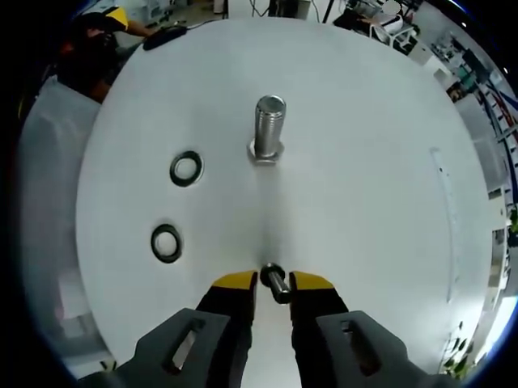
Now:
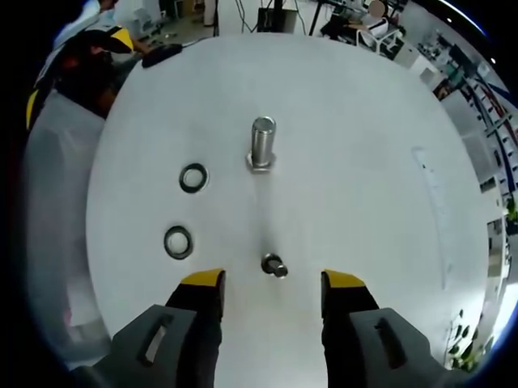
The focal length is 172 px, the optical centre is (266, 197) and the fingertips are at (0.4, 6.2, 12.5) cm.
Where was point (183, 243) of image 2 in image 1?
[171, 244]
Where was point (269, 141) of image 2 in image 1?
[277, 127]
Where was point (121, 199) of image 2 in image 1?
[109, 190]
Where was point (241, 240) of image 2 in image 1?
[239, 244]
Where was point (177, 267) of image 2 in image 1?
[166, 271]
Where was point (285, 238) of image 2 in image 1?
[290, 244]
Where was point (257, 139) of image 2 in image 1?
[262, 123]
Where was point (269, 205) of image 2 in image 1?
[273, 204]
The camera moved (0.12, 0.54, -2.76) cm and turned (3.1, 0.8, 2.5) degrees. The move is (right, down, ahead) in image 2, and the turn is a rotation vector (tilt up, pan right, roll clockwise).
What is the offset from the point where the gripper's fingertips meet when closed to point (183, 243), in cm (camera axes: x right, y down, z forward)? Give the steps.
Same point in image 1: (171, 244)
Lens distortion: too large to triangulate
Estimated depth ≈ 15.7 cm
Right of the camera ≈ -8.5 cm
Down from the camera ≈ 4.6 cm
Offset = (right, down, depth) - fingertips = (-8.5, 4.6, 15.7) - (0.4, 6.2, 12.5) = (-8.9, -1.6, 3.2) cm
Is that point where the fingertips would close? no
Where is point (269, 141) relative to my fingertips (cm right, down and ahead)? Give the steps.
Same point in image 1: (277, 127)
Lens distortion: small
Corrected for the turn = (277, 127) rotated by (-3.1, -0.8, -2.5) degrees = (272, 137)
Parallax in y = 137 - 141 = -4 px, too small to triangulate
Estimated depth ≈ 13.9 cm
Right of the camera ≈ 0.3 cm
Down from the camera ≈ -4.7 cm
Offset = (right, down, depth) - fingertips = (0.3, -4.7, 13.9) - (0.4, 6.2, 12.5) = (-0.1, -10.9, 1.4) cm
Is that point where the fingertips would close? no
